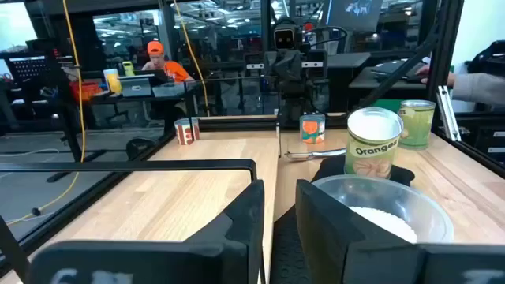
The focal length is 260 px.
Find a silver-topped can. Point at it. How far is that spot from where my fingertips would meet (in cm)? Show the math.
Where the fingertips would meet: at (278, 189), depth ≈ 11.0 cm
Silver-topped can: at (374, 123), depth ≈ 33.7 cm
Ahead = object depth − fingertip depth = 33.7 − 11.0 = 22.7 cm
Right of the fingertips ≈ 14.8 cm
Down from the fingertips ≈ -4.7 cm
Distance = √(ahead² + right² + down²) = √(22.7² + 14.8² + (-4.7)²) = 27.5 cm
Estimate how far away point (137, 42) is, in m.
3.77
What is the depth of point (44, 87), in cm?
253.4
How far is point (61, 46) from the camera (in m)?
2.66
